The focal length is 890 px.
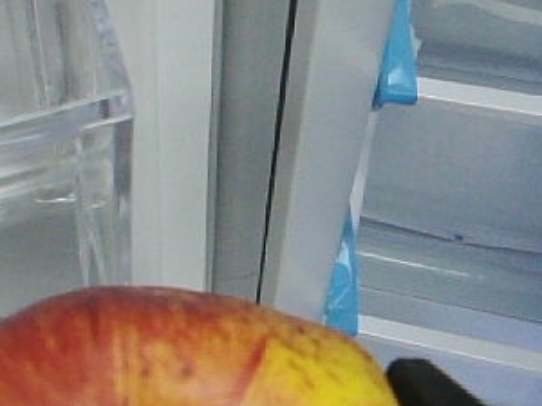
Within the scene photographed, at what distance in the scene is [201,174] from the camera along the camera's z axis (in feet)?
0.89

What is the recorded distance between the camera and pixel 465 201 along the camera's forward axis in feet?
3.61

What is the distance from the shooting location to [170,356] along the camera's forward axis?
91 millimetres

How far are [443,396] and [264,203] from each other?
223mm

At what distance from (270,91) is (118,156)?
85mm

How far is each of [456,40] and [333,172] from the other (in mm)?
576

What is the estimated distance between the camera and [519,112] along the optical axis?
53.0 centimetres

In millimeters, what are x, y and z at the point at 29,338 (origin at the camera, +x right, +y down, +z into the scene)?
(-25, 14, 92)

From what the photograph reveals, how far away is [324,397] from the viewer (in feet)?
0.31

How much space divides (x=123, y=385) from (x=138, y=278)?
187mm

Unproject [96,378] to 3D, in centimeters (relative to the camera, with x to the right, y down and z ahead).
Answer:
(-1.8, 1.8, 8.9)

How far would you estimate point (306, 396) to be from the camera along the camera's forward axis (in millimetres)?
94

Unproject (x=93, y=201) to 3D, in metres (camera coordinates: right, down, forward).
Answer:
(-0.043, 0.000, 0.213)

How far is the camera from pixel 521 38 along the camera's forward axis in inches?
36.45

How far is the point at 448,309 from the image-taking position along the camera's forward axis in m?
1.12

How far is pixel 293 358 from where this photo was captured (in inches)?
3.83

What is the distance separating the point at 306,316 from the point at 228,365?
436mm

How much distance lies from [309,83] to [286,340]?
192 millimetres

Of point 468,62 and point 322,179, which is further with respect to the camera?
point 468,62
